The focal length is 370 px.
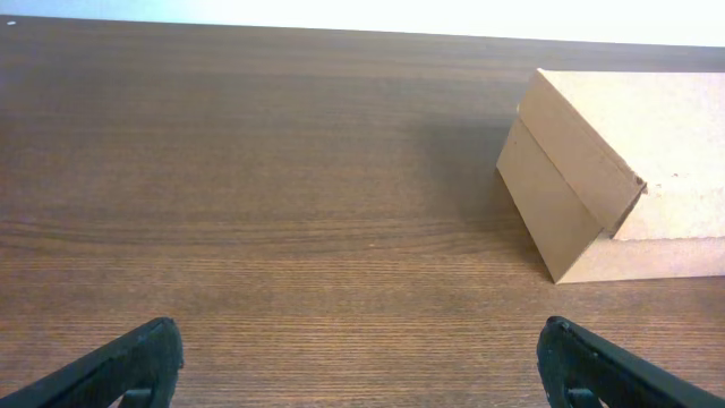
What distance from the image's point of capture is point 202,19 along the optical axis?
1.826 feet

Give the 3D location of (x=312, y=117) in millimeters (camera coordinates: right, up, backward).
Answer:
(-56, 97, -402)

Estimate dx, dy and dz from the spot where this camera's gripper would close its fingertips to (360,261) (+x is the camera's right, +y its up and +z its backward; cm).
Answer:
(-0.1, -0.8, -18.2)

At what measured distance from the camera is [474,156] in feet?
1.22

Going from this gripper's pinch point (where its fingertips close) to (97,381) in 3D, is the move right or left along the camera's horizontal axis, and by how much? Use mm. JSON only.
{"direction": "left", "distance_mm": 48}

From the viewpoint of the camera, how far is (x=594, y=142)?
0.23m

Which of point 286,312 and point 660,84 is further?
point 660,84

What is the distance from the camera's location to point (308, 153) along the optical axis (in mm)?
360

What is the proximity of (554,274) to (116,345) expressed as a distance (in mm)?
280

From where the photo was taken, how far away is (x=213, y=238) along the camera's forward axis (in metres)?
0.28

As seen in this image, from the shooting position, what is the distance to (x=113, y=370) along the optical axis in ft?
0.23

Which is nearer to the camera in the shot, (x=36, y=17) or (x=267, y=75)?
(x=267, y=75)

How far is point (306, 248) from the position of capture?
0.28m

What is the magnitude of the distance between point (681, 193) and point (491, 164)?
17.6 centimetres

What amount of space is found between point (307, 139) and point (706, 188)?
1.007ft

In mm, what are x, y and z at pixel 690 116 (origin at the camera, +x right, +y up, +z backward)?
(228, 62, -254)

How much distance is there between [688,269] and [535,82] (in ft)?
0.60

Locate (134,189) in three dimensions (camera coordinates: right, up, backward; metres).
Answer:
(-0.197, 0.014, -0.313)

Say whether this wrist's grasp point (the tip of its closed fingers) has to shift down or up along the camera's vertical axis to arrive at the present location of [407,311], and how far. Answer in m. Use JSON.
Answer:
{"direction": "down", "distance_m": 0.038}

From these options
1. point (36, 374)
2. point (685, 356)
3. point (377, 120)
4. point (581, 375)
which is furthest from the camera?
point (377, 120)

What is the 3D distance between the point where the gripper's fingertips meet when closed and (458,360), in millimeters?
162

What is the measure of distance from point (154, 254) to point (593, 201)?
306mm

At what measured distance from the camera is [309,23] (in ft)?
1.86

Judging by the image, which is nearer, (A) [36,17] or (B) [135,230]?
(B) [135,230]

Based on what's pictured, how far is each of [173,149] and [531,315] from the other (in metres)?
0.34

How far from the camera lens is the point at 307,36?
54.4cm

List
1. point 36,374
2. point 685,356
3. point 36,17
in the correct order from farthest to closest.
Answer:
point 36,17 → point 685,356 → point 36,374
